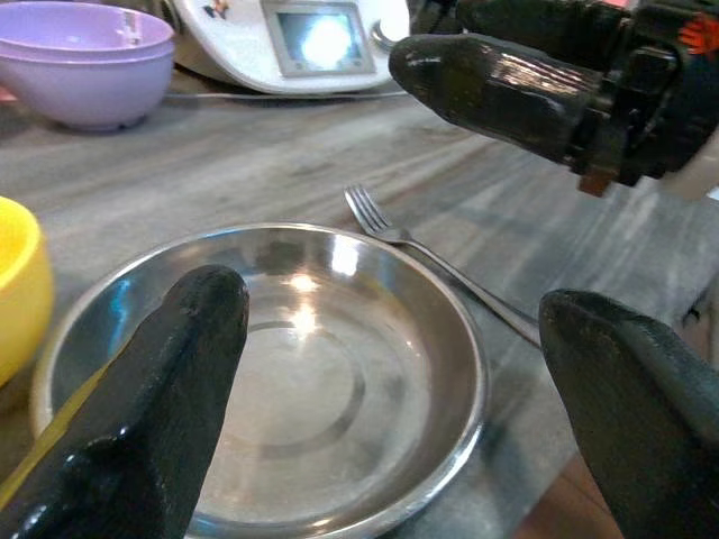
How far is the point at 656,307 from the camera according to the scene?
11.08 inches

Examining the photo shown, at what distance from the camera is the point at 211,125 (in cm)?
42.8

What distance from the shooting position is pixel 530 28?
0.646 ft

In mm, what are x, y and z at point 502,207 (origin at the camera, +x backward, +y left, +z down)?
(-362, -109, -47)

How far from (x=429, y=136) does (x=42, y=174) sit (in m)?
0.336

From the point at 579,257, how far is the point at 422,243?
0.110 m

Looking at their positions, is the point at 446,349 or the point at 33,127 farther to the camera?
the point at 33,127

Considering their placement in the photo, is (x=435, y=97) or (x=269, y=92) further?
(x=269, y=92)

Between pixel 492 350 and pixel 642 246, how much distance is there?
7.41 inches

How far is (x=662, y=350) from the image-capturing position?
6.9cm

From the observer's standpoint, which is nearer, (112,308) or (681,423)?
(681,423)

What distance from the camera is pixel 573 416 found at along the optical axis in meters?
0.087

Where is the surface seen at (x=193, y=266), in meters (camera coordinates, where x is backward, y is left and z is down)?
(-0.215, 0.079, 0.000)

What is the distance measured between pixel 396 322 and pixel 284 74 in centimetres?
34.8

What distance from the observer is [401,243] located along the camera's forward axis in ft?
0.978

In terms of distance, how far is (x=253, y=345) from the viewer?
0.685 ft

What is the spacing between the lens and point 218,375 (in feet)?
0.274
